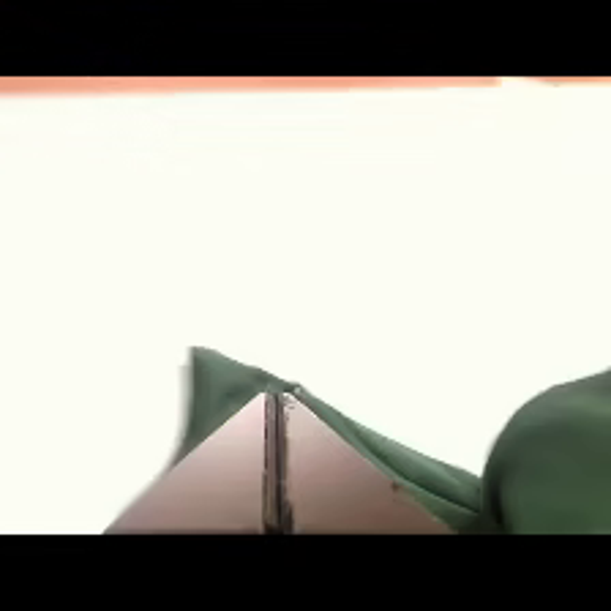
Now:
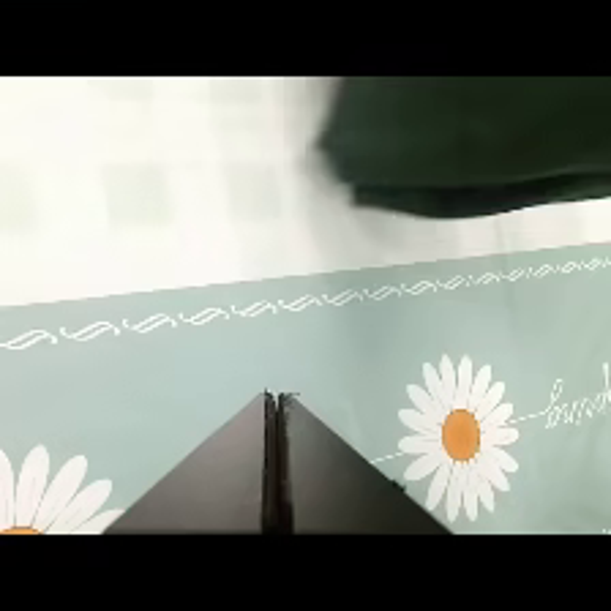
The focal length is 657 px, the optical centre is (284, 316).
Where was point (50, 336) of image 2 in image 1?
out of view
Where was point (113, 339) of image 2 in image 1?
out of view
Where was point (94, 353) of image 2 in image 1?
out of view
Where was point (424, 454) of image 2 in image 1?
out of view
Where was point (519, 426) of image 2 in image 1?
out of view
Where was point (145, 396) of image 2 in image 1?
out of view
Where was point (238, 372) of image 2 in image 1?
out of view
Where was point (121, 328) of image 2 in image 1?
out of view
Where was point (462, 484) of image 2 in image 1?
out of view
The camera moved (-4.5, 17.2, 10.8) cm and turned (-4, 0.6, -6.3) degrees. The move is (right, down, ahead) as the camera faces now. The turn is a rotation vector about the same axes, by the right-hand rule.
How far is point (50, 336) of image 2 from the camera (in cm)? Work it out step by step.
In image 1: out of view, so can't triangulate
Depth by eye: about 35.6 cm
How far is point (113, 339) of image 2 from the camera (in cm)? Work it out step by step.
In image 1: out of view, so can't triangulate
Depth by eye: about 37.2 cm
